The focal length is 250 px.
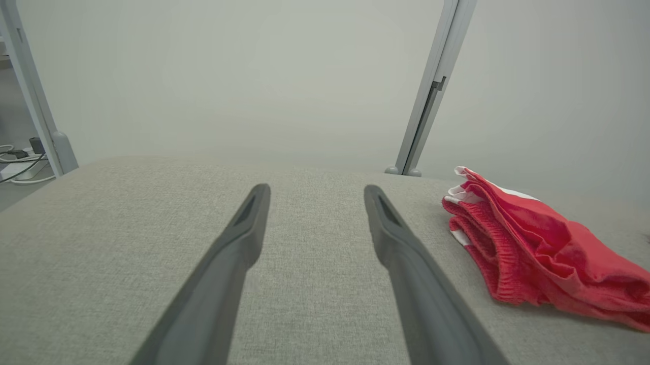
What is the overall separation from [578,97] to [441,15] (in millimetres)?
454

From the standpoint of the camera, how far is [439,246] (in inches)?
10.67

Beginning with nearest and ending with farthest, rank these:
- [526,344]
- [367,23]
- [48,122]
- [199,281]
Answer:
1. [199,281]
2. [526,344]
3. [367,23]
4. [48,122]

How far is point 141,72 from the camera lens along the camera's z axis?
60.7 centimetres

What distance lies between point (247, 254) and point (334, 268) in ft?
0.550

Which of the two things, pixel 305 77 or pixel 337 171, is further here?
pixel 305 77

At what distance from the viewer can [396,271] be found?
2.92 inches

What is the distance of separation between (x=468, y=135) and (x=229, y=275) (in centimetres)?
77.2

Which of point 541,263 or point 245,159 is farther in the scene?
point 245,159

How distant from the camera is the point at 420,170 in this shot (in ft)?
2.450

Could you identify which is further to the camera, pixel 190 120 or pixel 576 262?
pixel 190 120

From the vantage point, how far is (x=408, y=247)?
74 millimetres

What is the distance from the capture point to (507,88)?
629 mm

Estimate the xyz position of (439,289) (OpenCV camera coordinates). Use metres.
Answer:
(0.029, 0.029, 0.061)

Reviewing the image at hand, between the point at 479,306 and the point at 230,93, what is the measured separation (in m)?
0.654

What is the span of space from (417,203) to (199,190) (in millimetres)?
296

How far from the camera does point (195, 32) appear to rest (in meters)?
0.566

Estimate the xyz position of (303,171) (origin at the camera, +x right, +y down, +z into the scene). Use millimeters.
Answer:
(-35, -4, 407)

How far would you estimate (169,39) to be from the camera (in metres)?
0.571

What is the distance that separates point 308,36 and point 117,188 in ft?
1.594

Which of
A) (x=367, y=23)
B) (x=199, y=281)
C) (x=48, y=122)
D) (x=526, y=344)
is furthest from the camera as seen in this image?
(x=48, y=122)

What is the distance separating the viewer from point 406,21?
0.557 metres

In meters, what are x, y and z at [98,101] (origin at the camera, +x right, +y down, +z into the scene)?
(-0.608, -0.195, 0.642)
